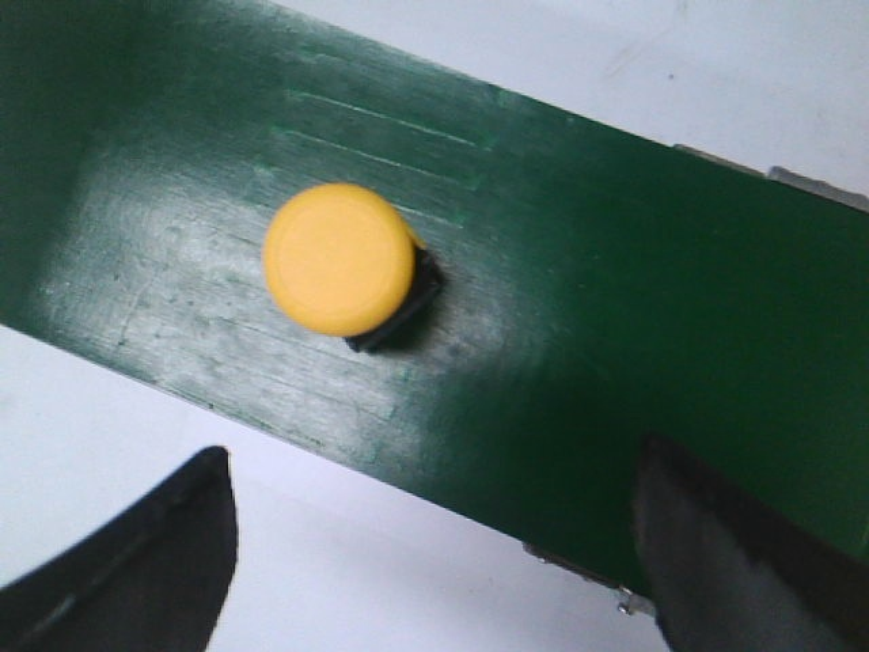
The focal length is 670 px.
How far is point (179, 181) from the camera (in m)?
0.243
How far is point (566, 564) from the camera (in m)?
0.229
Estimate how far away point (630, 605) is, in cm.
22.9
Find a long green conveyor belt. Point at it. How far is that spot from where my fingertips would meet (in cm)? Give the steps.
Where the fingertips would meet: at (447, 493), depth ≈ 11.7 cm
Long green conveyor belt: at (641, 285), depth ≈ 23.2 cm
Ahead = object depth - fingertip depth = 23.2 - 11.7 = 11.5 cm
Right of the fingertips ≈ 7.0 cm
Down from the fingertips ≈ -4.0 cm
Straight-line distance = sqrt(ahead^2 + right^2 + down^2) = sqrt(11.5^2 + 7.0^2 + (-4.0)^2) = 14.0 cm
